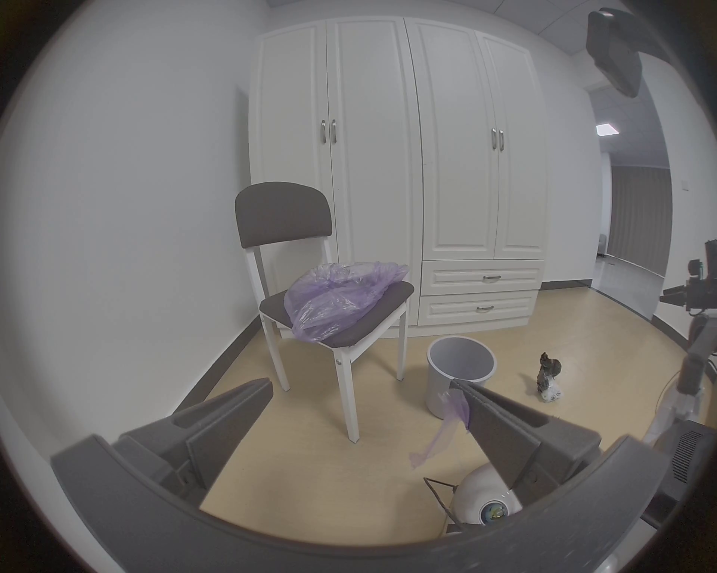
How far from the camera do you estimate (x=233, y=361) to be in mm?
908

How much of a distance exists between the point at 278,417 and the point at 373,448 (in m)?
0.36

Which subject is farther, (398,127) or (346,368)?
(398,127)

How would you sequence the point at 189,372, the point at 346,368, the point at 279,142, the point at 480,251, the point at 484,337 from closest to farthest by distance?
the point at 346,368
the point at 189,372
the point at 279,142
the point at 480,251
the point at 484,337

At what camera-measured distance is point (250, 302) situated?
1.15 m

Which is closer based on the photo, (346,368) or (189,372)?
(346,368)

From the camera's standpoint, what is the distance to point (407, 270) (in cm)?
64.5

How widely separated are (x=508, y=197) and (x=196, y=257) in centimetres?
151.1

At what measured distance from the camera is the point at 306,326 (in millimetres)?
338

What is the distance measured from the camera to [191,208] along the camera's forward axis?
65.7 centimetres

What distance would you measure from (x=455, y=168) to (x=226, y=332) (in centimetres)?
139.2

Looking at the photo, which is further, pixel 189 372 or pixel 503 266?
pixel 503 266

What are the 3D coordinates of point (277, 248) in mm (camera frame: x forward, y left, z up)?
(899, 396, 192)

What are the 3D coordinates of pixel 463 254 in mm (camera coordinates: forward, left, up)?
(877, -521, 162)

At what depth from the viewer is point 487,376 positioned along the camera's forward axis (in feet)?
1.51

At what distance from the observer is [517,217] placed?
2.589 ft

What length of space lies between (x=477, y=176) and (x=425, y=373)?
942mm

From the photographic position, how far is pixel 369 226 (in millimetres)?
851

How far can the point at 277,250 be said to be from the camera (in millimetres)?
902

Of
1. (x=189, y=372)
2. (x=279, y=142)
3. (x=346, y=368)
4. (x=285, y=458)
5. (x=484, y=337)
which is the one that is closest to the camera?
(x=346, y=368)

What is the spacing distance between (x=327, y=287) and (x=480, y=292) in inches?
32.89

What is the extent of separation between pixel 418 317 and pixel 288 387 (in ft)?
2.39

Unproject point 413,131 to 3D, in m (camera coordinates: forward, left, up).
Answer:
(0.687, -0.243, 0.680)
